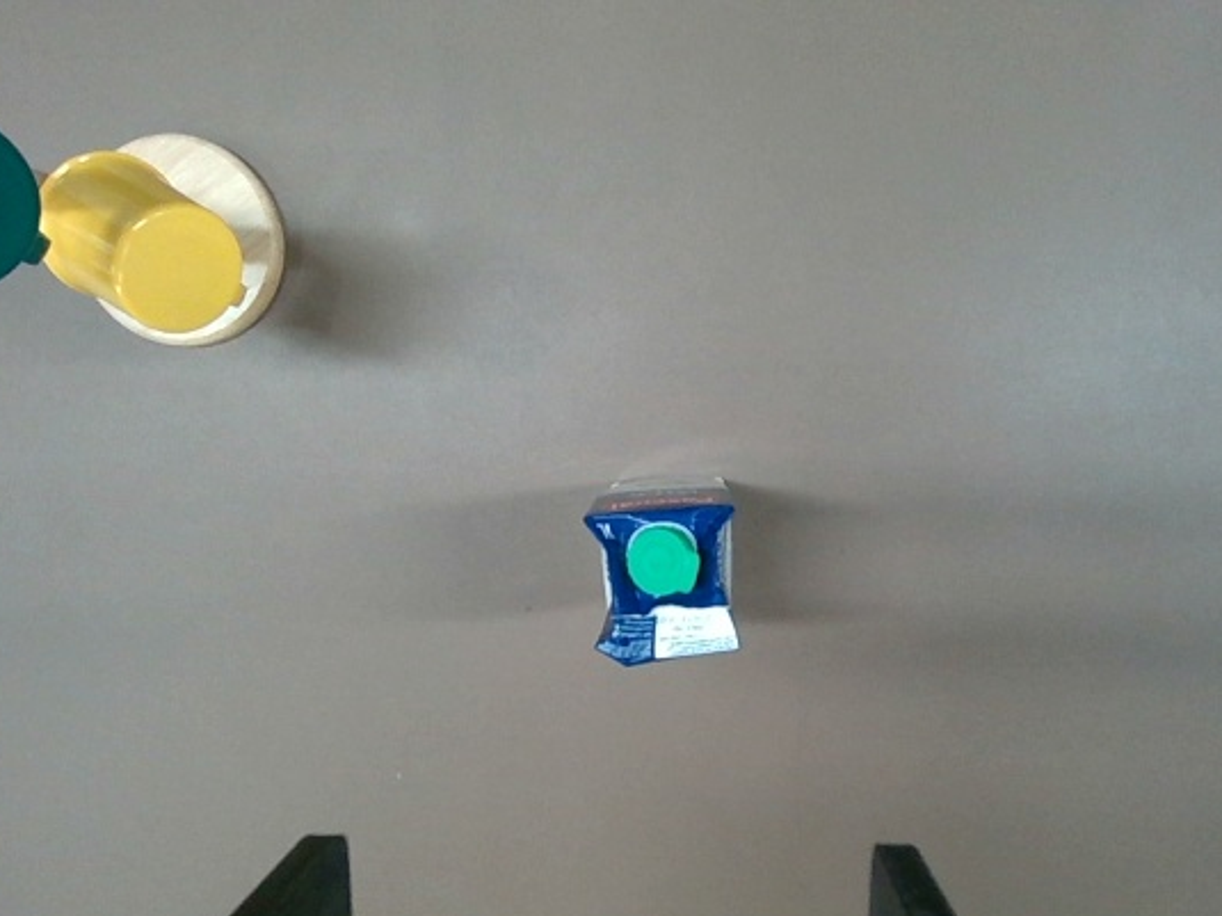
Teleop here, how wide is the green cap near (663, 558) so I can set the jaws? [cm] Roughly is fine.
3
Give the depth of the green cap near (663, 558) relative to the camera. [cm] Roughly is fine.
40
